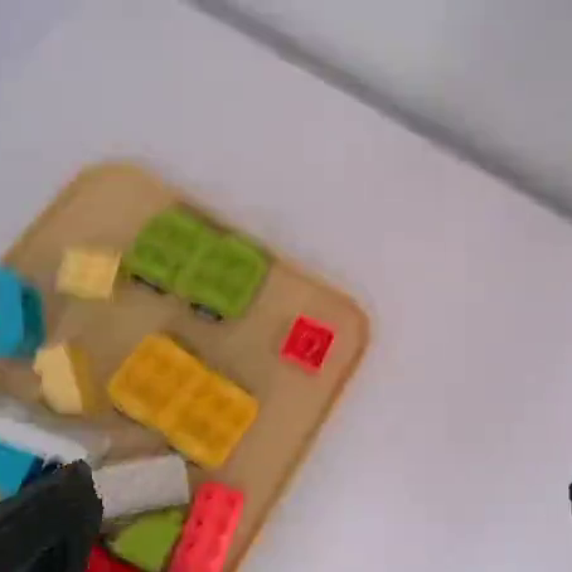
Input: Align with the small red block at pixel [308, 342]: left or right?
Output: I'd say left.
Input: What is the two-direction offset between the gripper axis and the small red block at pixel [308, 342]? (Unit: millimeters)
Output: Aligning the claw with the small red block at pixel [308, 342] in the gripper's own frame takes 20 millimeters left and 114 millimeters down.
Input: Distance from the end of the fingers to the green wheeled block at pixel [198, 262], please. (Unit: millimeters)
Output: I'd put it at 308 millimeters.
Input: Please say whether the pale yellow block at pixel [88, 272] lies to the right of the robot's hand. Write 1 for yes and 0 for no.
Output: 0
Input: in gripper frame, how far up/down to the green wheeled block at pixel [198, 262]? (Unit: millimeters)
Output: Move 62 millimeters down.
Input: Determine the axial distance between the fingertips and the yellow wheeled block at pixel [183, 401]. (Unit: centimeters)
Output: The yellow wheeled block at pixel [183, 401]: 20.8 centimeters.
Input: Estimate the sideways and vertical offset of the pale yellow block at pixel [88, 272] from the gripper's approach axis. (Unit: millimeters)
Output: It's 186 millimeters left and 67 millimeters down in the gripper's frame.
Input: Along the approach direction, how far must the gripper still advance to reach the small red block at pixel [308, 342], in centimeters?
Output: Roughly 25.1 centimeters ahead of the tips.
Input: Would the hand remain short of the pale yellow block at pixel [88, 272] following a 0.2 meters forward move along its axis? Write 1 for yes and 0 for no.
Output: 1
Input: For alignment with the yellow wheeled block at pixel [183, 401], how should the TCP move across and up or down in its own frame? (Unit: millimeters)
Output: Move 106 millimeters left and 137 millimeters down.
